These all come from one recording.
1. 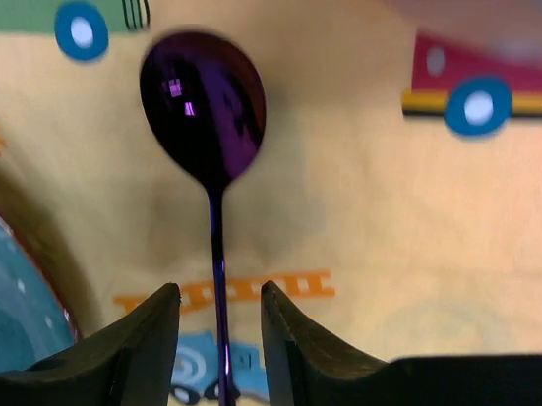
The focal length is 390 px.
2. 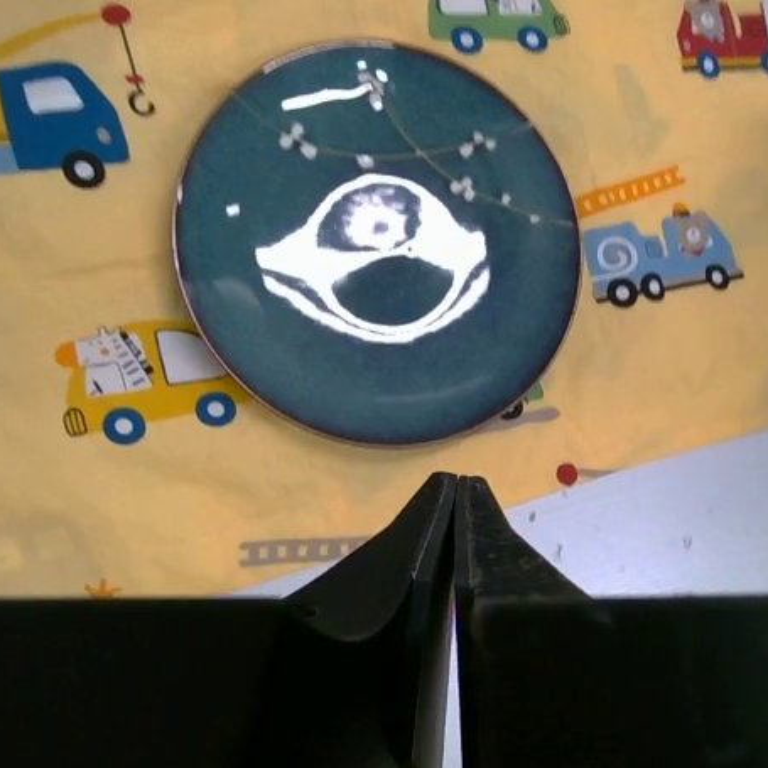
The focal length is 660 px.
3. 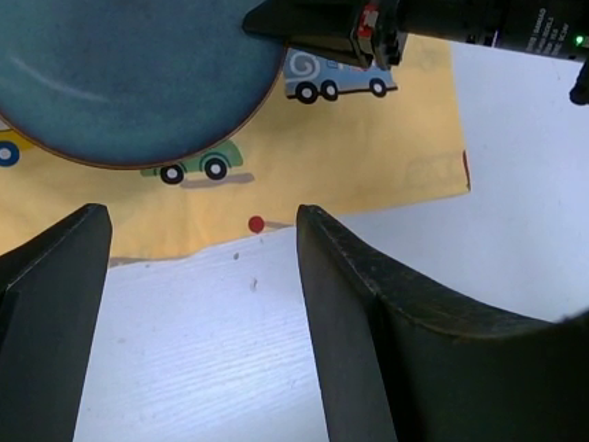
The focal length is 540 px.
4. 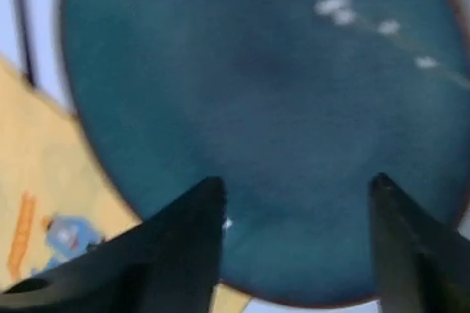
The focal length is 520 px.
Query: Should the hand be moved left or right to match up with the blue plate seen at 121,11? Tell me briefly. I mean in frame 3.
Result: Hmm, left.
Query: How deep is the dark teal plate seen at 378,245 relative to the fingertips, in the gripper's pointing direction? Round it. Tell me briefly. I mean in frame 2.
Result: Approximately 0.22 metres.
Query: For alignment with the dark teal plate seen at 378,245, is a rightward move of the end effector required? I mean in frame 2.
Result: No
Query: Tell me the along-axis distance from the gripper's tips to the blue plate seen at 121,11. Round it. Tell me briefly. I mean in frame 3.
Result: 0.23 metres more.
